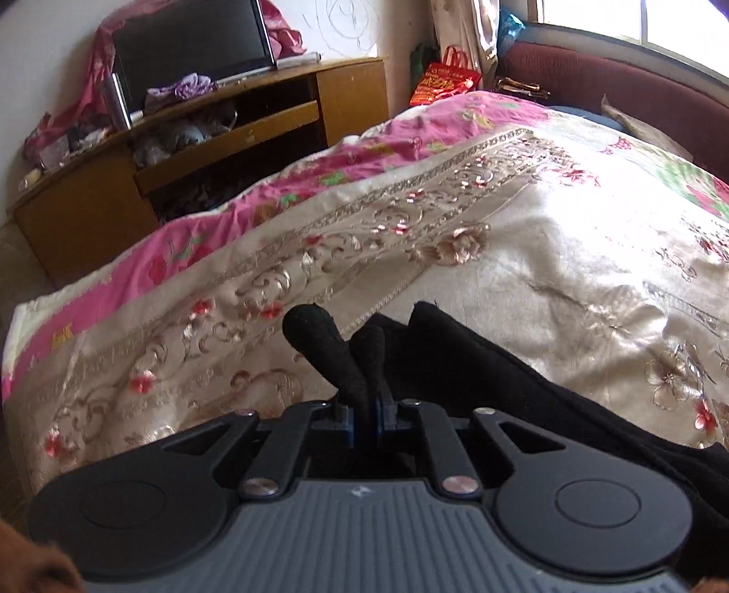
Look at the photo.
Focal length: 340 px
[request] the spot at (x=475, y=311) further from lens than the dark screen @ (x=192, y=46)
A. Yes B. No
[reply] B. No
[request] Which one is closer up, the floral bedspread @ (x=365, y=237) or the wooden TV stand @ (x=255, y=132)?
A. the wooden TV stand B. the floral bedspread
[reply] B. the floral bedspread
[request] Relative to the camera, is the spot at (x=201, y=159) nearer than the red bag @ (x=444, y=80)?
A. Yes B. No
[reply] A. Yes
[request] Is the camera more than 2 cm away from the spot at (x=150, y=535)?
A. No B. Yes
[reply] B. Yes
